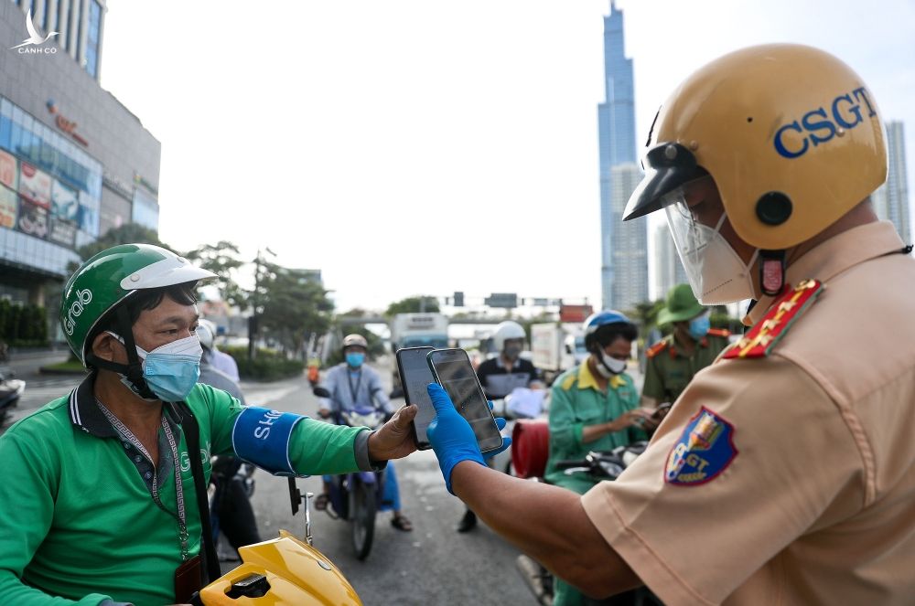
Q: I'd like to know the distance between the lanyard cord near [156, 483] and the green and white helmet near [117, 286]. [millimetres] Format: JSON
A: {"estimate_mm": 374}
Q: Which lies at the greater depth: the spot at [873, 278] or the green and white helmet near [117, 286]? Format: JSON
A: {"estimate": "green and white helmet near [117, 286]"}
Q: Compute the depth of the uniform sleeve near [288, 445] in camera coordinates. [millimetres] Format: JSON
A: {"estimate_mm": 1321}
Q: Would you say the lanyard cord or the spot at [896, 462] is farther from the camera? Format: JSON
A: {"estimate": "lanyard cord"}
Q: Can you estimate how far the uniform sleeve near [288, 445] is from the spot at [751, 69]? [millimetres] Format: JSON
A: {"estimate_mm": 1047}
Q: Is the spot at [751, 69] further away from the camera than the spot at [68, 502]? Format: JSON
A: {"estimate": false}
